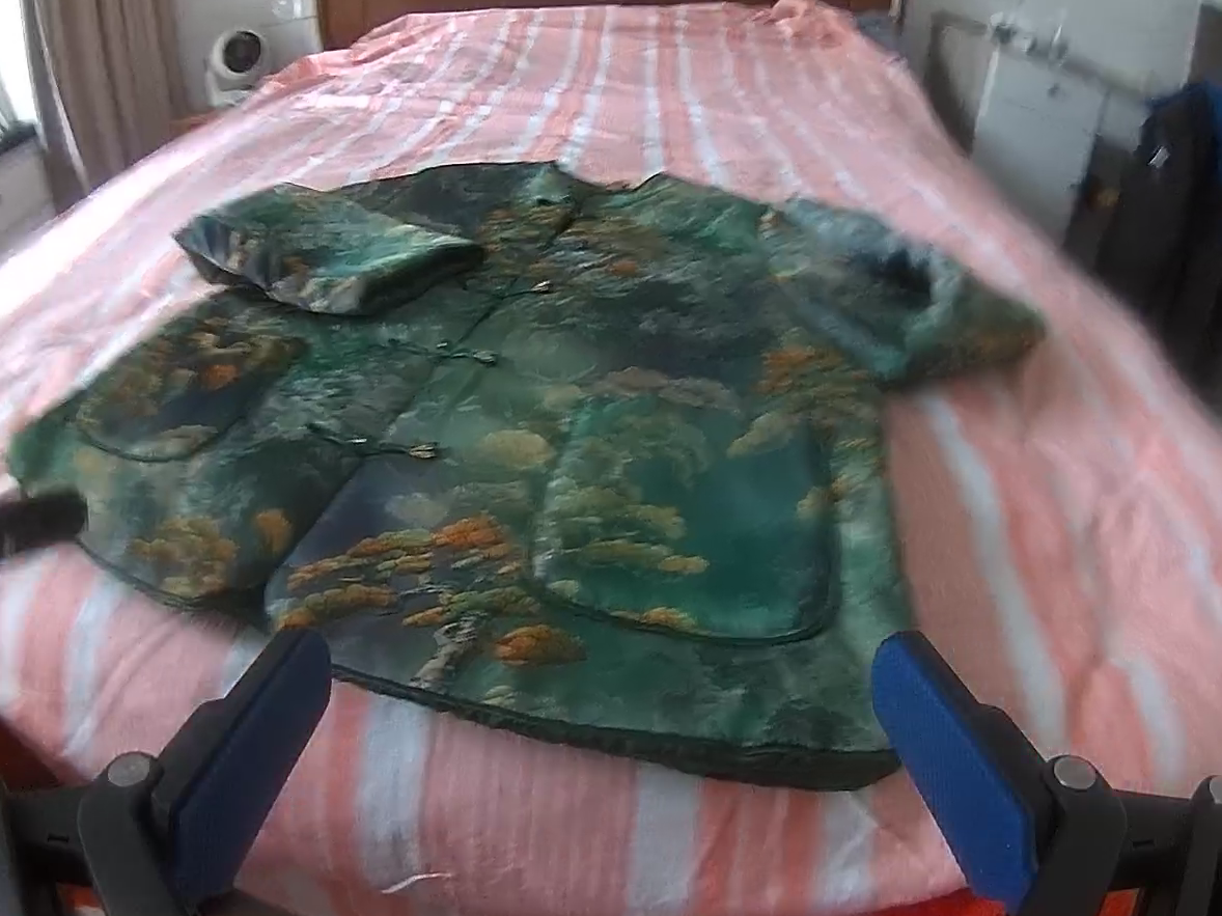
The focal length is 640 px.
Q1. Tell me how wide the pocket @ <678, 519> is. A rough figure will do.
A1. 152 millimeters.

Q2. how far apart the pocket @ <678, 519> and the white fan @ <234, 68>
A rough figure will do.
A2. 2273 millimeters.

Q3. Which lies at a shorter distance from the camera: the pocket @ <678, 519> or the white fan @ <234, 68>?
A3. The pocket.

